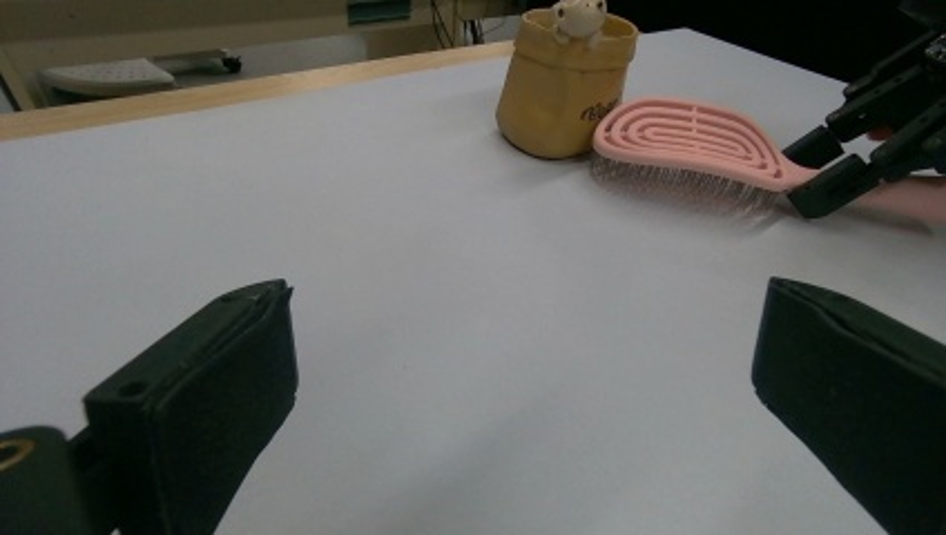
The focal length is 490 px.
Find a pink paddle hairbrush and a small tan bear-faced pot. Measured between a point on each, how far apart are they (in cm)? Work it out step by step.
Pink paddle hairbrush: at (683, 150), depth ≈ 28.4 cm
Small tan bear-faced pot: at (563, 88), depth ≈ 29.2 cm
Offset across the image ≈ 8.0 cm
Depth offset = 29.2 − 28.4 = 0.8 cm
Distance = √(offset across the image² + depth offset²) = √(8.0² + 0.8²) = 8.0 cm
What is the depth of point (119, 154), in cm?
28.5
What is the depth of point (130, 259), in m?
0.219
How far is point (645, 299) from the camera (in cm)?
23.1
